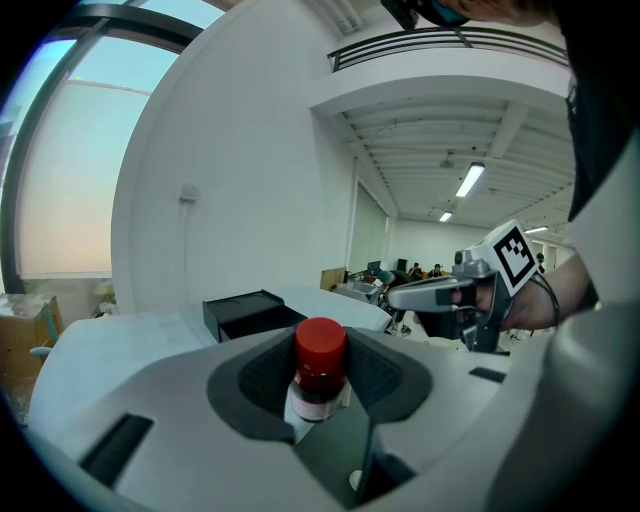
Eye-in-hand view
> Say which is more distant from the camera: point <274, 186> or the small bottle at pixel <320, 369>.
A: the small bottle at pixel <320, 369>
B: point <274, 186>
B
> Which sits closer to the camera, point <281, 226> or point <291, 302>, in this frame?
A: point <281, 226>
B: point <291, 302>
B
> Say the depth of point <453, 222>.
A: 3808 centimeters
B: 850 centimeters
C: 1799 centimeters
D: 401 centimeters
D
